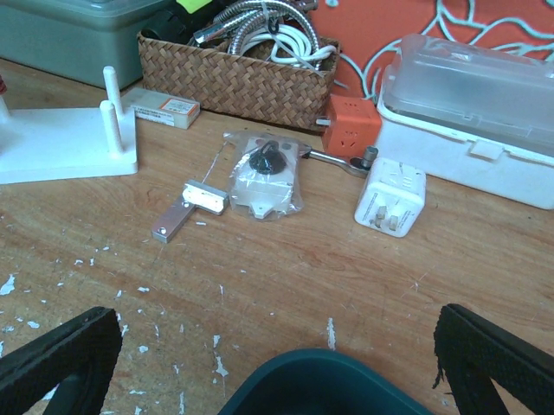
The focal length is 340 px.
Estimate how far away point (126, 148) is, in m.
0.373
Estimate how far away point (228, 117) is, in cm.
48.0
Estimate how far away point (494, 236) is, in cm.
38.1
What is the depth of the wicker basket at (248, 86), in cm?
45.1
